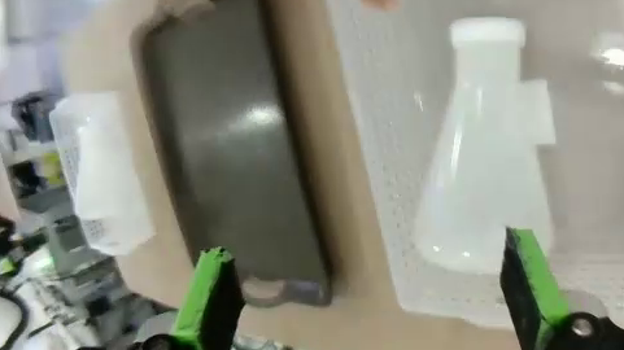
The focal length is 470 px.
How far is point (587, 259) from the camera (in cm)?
34.7
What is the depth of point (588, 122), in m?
0.32
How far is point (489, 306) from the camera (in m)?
0.35
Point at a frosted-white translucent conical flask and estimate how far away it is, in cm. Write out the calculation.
Location: (483, 183)
Edges: (482, 272), (488, 18)
Size in the image = sqrt((488 - 482)^2 + (272 - 18)^2) = 254 px
Actual size: about 17.4 cm
Distance = focal length * actual size / size in the image = 470 * 17.4 / 254 = 32.2 cm
